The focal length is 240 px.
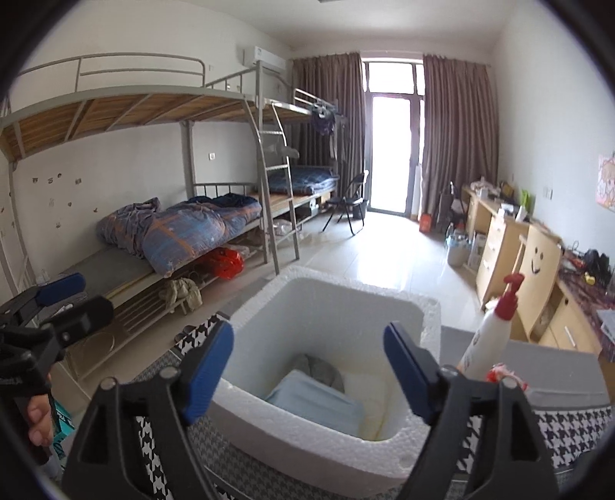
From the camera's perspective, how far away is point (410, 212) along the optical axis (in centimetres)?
345.5

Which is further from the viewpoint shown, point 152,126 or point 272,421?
point 152,126

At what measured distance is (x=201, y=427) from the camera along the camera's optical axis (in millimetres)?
226

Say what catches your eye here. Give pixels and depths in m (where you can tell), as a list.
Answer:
- white foam box [331,435]: 0.104 m
- light blue face mask [319,404]
- red packet [504,375]

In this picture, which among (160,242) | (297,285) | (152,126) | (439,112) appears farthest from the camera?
(439,112)

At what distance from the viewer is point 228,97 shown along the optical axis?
1.285 m

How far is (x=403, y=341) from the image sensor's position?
0.089m

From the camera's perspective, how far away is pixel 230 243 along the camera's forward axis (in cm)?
229.5

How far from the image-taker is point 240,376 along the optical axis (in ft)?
0.637

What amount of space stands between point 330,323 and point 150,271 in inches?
49.92

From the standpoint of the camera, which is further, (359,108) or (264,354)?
(359,108)

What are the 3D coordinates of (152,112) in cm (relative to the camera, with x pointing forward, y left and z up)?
(125.6, 122.1, 117.0)

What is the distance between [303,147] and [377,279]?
2735mm

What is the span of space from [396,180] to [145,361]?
3808 mm

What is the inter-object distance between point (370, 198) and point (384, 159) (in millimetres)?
687

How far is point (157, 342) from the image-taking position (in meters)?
1.229

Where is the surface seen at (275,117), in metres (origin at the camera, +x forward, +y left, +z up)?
(1.745, 0.279, 1.246)

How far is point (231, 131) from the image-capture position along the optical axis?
8.401ft
